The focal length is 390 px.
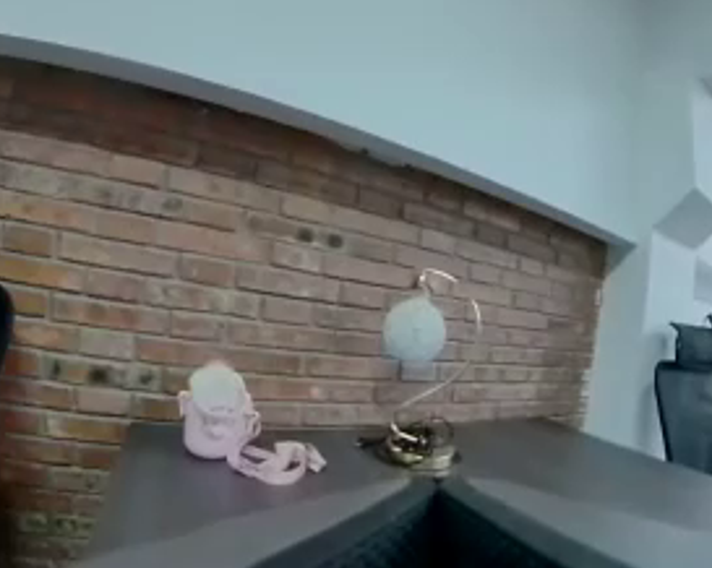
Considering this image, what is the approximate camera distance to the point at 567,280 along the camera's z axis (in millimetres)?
1212

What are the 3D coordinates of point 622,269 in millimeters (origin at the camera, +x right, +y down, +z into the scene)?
(957, -55, 1217)

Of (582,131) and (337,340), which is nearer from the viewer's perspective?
(337,340)

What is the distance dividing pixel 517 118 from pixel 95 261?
103.9 cm

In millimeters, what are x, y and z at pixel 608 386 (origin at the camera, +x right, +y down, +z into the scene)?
(893, 379, 1194)

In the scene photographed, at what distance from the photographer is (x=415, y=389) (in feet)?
3.273

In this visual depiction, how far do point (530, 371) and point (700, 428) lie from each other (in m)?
0.658

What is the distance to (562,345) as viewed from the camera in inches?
47.50

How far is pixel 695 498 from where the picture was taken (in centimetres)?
55.6

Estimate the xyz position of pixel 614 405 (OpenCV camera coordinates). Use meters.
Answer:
(0.897, 0.441, 1.163)

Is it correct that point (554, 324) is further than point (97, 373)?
Yes

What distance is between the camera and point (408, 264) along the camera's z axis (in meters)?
0.987

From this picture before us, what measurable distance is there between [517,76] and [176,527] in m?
1.209

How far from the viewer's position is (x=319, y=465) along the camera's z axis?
67.3cm

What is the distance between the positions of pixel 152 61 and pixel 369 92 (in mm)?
420

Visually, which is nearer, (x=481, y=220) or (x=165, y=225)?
(x=165, y=225)

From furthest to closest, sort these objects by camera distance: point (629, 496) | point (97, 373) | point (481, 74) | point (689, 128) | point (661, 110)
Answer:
point (661, 110), point (689, 128), point (481, 74), point (97, 373), point (629, 496)

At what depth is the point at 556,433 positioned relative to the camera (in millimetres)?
999

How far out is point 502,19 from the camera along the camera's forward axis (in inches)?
36.41

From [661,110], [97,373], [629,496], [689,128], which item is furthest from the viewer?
[661,110]

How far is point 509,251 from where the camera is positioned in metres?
1.111

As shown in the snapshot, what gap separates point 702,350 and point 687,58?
1.177m

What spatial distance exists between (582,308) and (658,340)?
0.311 metres
